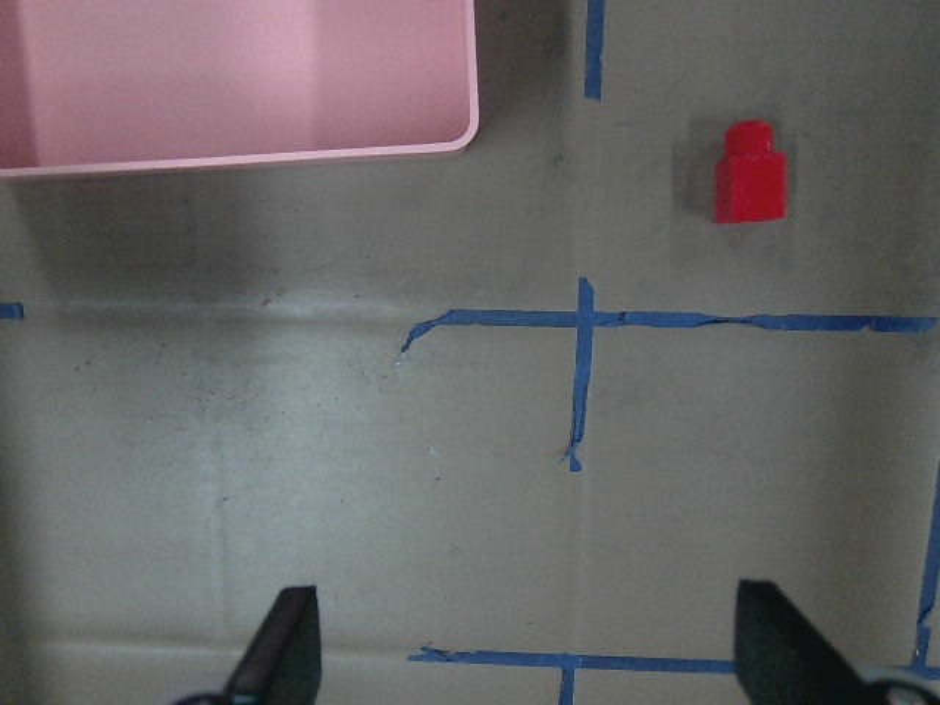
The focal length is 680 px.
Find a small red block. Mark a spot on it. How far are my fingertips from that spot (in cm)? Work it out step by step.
Where the fingertips would meet: pixel (523, 600), depth ≈ 16.0 cm
Small red block: pixel (752, 169), depth ≈ 38.2 cm
Ahead = object depth − fingertip depth = 38.2 − 16.0 = 22.2 cm
Right of the fingertips ≈ 14.5 cm
Down from the fingertips ≈ -16.2 cm
Total distance = √(ahead² + right² + down²) = √(22.2² + 14.5² + (-16.2)²) = 31.1 cm
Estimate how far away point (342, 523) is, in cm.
46.1
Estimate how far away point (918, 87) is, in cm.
39.9
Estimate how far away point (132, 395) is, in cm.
45.2
